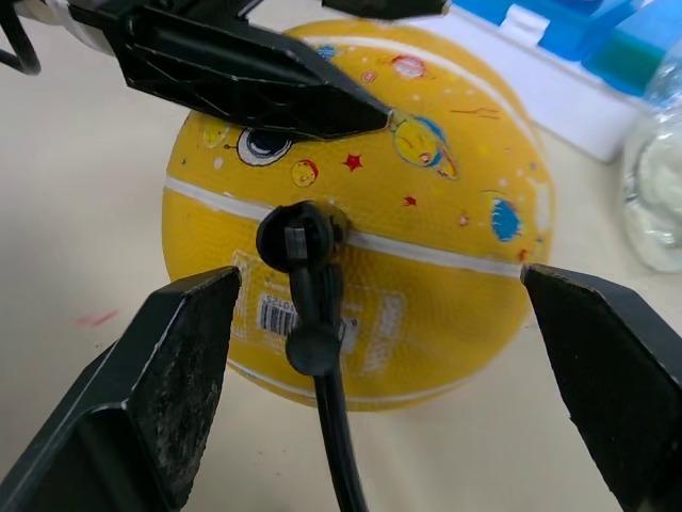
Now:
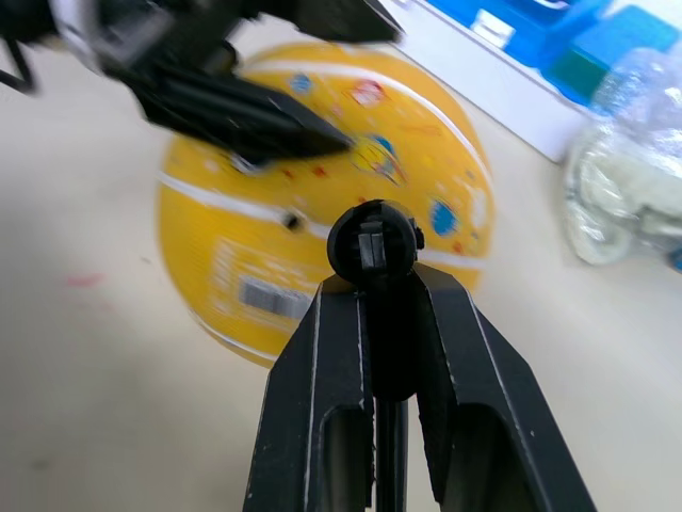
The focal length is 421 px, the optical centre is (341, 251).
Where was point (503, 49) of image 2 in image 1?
[538, 45]
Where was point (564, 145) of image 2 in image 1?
[615, 143]
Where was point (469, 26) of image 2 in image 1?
[499, 23]
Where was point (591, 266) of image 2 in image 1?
[662, 274]
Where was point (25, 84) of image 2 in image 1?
moved
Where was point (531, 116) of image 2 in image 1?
[574, 114]
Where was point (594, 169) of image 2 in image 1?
[656, 164]
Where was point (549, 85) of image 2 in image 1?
[594, 78]
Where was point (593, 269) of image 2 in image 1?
[664, 278]
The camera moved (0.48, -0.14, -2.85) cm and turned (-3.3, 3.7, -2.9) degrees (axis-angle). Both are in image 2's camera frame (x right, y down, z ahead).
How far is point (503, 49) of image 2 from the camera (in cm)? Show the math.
In image 1: (538, 45)
Lens distortion: small
Without the rotation = (538, 45) rotated by (3.3, -3.7, 2.9) degrees = (522, 30)
Shift in x = 522 − 503 = 19 px
Pixels from centre = 522 − 341 = 181 px
Depth = (focal length × move right − pixels from centre × move ahead) ÷ shift = (421 × 0.48 − 181 × (-2.85)) ÷ 19 = (202.08 − (-515.85)) ÷ 19 = 717.93 ÷ 19 = 37.8 cm
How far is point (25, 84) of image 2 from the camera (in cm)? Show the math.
In image 1: it moved, so can't triangulate
Estimated depth ≈ 16.7 cm
